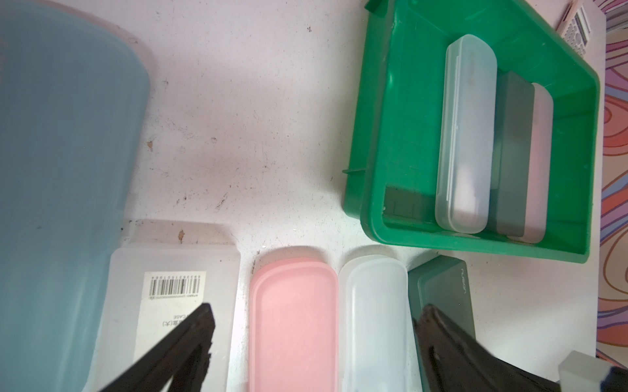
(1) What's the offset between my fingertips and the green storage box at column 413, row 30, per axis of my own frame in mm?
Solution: right: 109 mm; up: 129 mm; forward: 231 mm
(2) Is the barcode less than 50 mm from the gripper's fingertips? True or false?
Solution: false
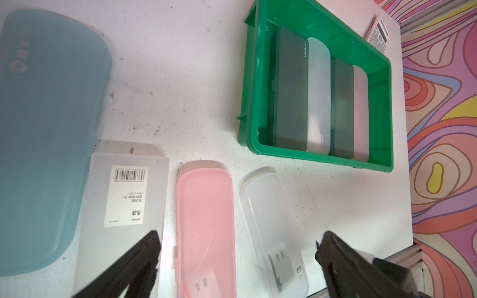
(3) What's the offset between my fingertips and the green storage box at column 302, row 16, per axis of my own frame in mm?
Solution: right: 109 mm; up: 147 mm; forward: 290 mm
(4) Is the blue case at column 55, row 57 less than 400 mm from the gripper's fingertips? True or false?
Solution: true
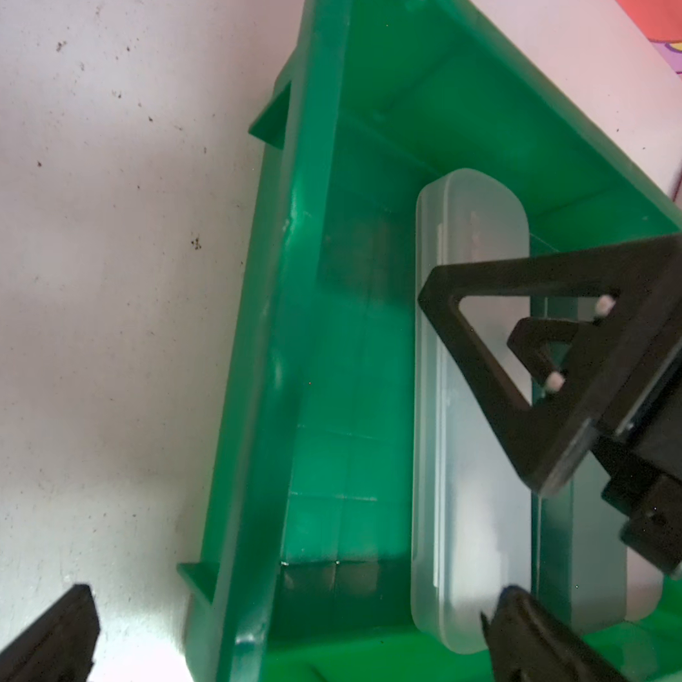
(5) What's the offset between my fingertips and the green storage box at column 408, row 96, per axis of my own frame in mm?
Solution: right: 50 mm; up: 101 mm; forward: 152 mm
